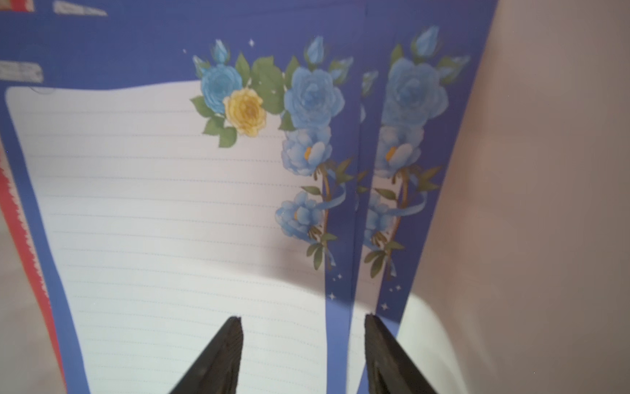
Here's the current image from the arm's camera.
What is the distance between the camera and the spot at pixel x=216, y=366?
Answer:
It's roughly 70 millimeters from the lens.
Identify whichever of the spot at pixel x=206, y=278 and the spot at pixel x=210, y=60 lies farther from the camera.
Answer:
The spot at pixel x=206, y=278 is further.
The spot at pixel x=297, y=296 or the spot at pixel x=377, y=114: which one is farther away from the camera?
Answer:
My answer is the spot at pixel x=297, y=296.
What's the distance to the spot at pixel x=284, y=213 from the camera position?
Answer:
Approximately 111 millimeters.
